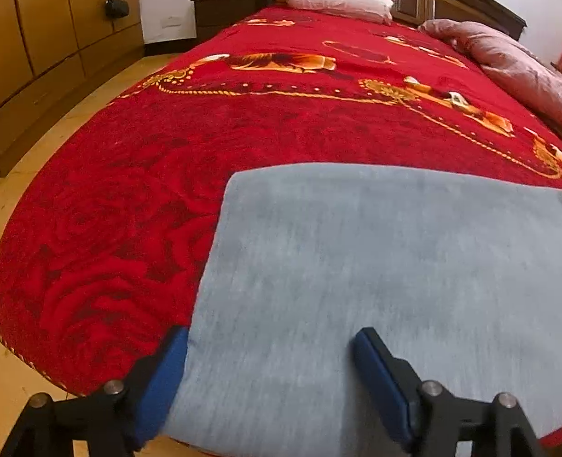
- point <317, 369> depth (from camera): 100 mm
- camera depth of point <300, 238>: 137 mm
- Euclidean distance point <82, 273> to point <489, 393>: 215 mm
